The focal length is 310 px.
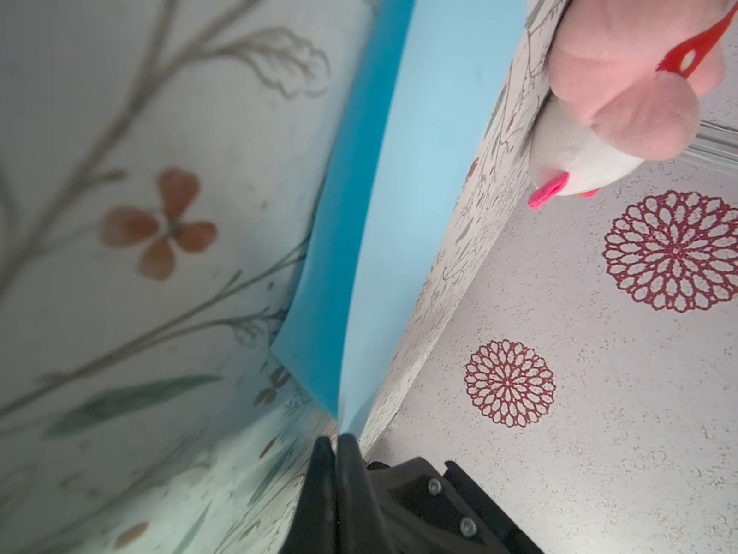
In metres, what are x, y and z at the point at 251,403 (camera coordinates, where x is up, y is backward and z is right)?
(-0.032, -0.082, -0.033)

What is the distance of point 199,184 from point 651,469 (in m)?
0.860

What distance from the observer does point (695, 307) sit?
620 mm

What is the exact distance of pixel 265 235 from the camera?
0.055 m

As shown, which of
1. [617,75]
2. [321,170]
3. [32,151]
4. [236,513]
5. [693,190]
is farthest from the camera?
[693,190]

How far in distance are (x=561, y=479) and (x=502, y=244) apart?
1.501 feet

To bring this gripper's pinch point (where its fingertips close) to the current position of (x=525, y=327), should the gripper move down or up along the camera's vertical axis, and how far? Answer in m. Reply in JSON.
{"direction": "down", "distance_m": 0.050}

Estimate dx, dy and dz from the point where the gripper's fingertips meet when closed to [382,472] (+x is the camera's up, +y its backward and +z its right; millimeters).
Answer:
(-35, -52, 16)

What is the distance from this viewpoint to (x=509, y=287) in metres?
0.713

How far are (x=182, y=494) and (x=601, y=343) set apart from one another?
77.1 cm

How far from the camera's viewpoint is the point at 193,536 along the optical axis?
9.3cm

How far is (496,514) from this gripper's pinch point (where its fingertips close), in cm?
12.6

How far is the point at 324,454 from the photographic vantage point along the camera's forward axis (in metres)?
0.081

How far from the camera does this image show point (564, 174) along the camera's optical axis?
26.5 cm

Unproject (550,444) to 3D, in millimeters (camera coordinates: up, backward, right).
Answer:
(-318, -674, 364)

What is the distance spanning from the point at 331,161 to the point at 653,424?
818mm

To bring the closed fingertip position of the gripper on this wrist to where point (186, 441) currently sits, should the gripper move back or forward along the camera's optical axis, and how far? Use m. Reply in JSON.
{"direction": "back", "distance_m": 0.030}

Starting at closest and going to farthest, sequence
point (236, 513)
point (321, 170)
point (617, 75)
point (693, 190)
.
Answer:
point (321, 170) → point (236, 513) → point (617, 75) → point (693, 190)

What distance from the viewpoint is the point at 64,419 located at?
0.037m

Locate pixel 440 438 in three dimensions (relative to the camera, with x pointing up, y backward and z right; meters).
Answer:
(-0.350, -0.739, 0.160)

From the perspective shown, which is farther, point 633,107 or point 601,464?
point 601,464

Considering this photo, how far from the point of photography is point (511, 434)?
0.696 metres

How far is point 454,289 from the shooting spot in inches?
16.78

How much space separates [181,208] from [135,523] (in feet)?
0.227

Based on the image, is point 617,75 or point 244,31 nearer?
point 244,31

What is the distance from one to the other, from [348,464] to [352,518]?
0.015 meters

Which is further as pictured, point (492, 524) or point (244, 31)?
point (492, 524)
